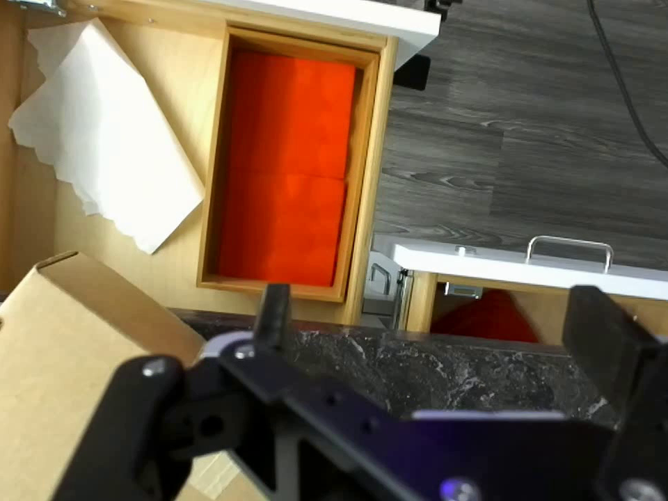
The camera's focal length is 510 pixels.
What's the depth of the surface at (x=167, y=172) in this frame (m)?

approximately 0.541 m

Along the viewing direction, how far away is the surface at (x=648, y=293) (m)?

approximately 0.542 m

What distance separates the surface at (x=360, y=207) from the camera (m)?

approximately 0.529 m

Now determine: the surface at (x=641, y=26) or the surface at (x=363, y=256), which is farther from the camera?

the surface at (x=641, y=26)

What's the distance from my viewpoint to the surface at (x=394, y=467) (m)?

approximately 0.073 m

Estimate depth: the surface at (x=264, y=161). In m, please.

approximately 0.558 m

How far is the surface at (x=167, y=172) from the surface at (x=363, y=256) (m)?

approximately 0.225 m

